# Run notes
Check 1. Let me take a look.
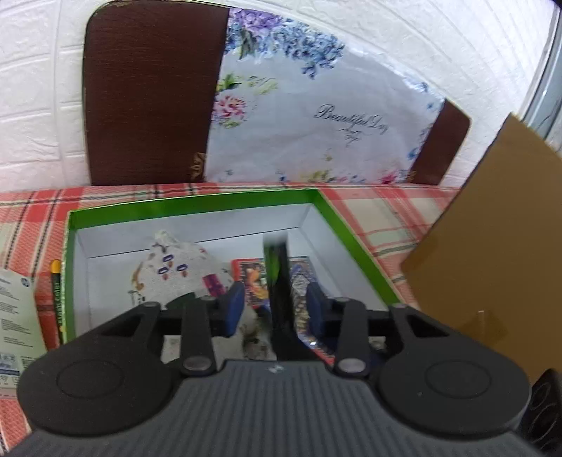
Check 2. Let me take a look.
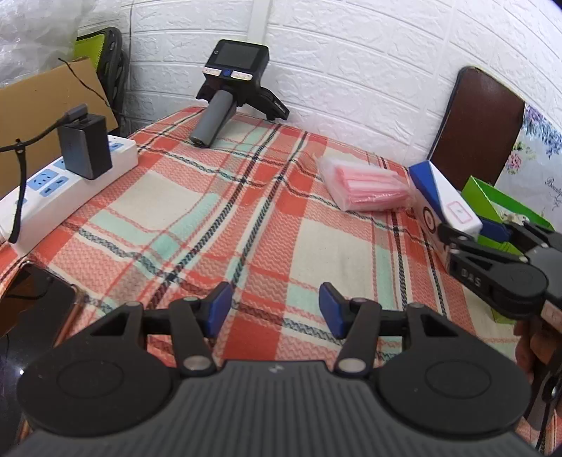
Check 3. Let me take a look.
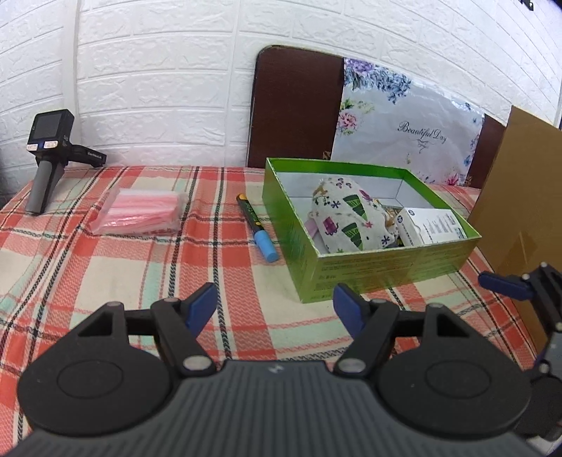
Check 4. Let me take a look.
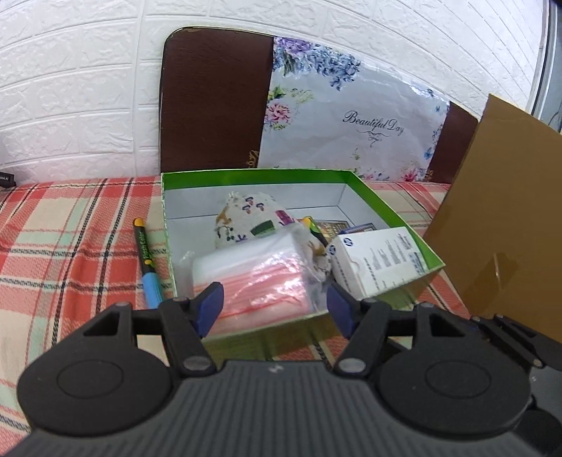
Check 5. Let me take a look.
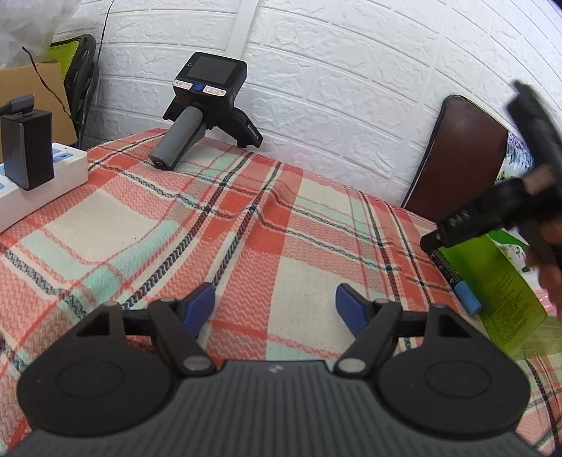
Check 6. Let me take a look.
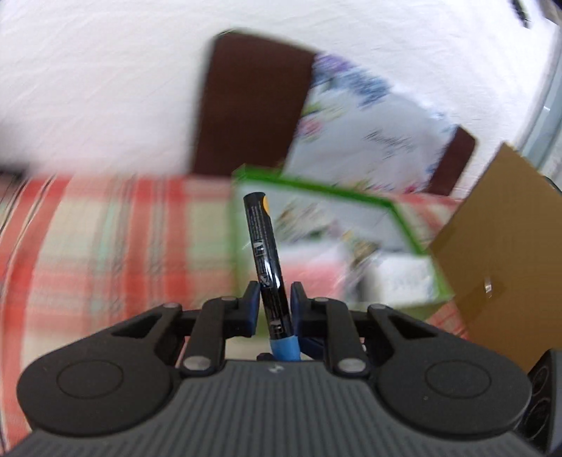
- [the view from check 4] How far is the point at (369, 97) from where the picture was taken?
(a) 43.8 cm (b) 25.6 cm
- (a) 43.8 cm
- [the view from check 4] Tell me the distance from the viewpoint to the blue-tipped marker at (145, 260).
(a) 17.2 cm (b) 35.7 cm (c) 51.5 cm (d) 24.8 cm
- (d) 24.8 cm
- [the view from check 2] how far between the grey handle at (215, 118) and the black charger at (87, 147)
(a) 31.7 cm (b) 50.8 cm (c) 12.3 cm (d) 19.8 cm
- (d) 19.8 cm
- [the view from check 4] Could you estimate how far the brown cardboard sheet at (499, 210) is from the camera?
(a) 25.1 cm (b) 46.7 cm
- (a) 25.1 cm
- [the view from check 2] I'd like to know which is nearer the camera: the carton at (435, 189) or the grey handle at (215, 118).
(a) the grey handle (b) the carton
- (b) the carton
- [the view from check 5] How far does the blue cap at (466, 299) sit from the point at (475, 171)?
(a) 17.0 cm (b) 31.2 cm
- (b) 31.2 cm
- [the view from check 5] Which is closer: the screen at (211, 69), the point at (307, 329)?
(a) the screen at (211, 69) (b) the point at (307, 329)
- (b) the point at (307, 329)
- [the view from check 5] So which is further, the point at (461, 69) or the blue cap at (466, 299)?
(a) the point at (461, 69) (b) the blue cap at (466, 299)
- (a) the point at (461, 69)
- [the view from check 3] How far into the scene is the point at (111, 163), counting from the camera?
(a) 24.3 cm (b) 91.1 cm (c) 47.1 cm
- (c) 47.1 cm
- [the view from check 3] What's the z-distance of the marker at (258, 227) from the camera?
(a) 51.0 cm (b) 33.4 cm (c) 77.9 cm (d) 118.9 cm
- (b) 33.4 cm
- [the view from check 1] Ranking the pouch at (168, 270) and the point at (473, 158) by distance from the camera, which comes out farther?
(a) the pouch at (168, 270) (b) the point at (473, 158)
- (b) the point at (473, 158)
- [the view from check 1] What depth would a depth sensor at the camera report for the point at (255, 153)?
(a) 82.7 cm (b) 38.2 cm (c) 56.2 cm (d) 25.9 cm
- (b) 38.2 cm
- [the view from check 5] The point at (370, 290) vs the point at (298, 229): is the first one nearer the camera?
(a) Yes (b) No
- (a) Yes
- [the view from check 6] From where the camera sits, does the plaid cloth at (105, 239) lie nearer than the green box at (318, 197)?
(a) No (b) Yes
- (b) Yes
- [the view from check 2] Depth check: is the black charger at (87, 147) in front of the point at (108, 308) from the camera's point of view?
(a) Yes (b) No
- (b) No
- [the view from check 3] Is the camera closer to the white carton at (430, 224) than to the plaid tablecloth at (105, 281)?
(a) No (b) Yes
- (a) No
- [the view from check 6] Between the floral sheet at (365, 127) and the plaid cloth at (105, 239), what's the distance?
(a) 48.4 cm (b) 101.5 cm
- (a) 48.4 cm
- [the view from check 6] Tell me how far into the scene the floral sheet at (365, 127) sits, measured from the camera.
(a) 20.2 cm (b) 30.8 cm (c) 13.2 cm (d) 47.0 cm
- (d) 47.0 cm
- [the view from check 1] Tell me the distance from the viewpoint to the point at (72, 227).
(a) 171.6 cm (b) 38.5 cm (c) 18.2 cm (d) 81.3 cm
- (c) 18.2 cm
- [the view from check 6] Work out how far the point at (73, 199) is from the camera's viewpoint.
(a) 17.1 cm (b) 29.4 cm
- (b) 29.4 cm
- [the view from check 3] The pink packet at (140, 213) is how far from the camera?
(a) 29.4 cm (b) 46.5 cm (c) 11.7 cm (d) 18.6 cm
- (a) 29.4 cm
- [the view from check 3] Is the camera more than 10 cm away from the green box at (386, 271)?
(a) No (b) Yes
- (b) Yes
